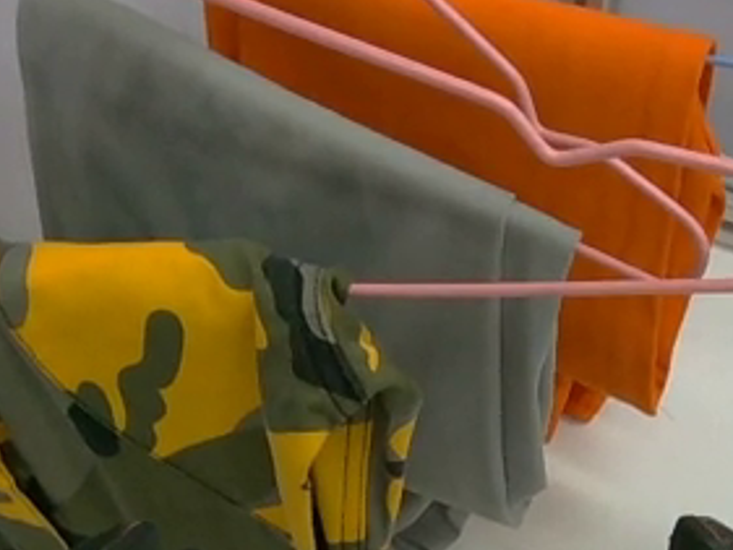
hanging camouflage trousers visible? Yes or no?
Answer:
Yes.
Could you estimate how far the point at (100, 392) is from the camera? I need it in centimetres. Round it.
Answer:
38
